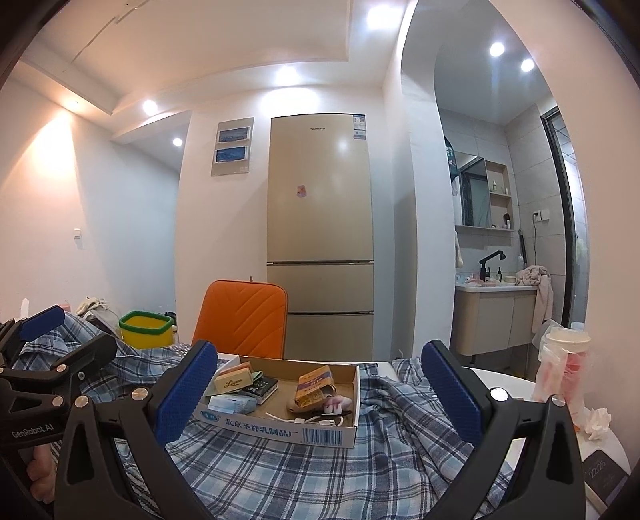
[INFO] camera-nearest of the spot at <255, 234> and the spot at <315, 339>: the spot at <315, 339>
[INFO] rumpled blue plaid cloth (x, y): <280, 472>
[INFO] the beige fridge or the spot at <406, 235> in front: the beige fridge
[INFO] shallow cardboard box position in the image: <280, 430>
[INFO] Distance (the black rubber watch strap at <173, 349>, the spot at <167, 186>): not in frame
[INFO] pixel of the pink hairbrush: pink hairbrush not visible
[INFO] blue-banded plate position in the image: not in this picture
